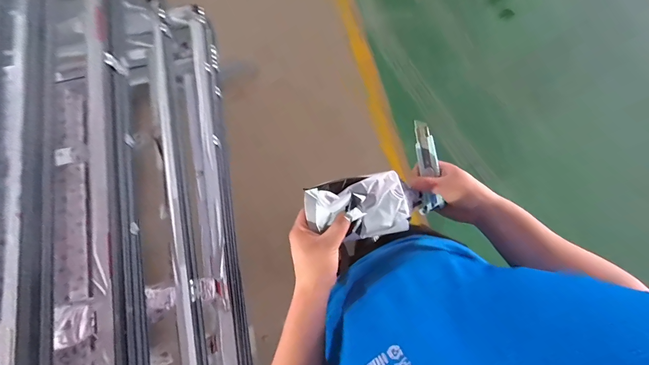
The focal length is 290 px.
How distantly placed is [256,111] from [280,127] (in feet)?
0.539

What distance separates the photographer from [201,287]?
3.211 ft

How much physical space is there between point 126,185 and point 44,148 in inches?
7.36

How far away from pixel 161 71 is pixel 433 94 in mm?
1554

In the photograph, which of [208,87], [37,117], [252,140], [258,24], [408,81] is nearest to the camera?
[37,117]

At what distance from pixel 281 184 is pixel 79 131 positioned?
1045 mm

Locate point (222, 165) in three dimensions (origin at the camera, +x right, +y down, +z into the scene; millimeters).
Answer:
(-412, -70, 1164)

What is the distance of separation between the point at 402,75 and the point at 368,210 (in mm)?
1715

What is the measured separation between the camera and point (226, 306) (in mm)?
1013

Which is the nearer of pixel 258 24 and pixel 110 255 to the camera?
pixel 110 255

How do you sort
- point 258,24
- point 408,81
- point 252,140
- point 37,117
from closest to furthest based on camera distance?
1. point 37,117
2. point 258,24
3. point 252,140
4. point 408,81

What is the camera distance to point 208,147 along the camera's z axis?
1.110 meters

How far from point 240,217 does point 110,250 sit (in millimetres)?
1099

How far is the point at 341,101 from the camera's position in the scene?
1.641 meters

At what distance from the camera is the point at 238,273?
1164 millimetres

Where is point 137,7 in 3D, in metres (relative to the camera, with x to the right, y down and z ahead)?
(-0.740, -0.694, 1.140)

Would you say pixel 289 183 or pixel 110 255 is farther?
pixel 289 183

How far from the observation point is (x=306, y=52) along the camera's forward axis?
60.57 inches

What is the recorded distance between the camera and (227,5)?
1.427m

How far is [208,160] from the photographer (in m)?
1.103

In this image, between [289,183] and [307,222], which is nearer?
[307,222]

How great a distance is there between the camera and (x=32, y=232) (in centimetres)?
62.1

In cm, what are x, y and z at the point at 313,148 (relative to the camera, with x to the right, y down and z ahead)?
(-6.6, -20.3, 173.8)
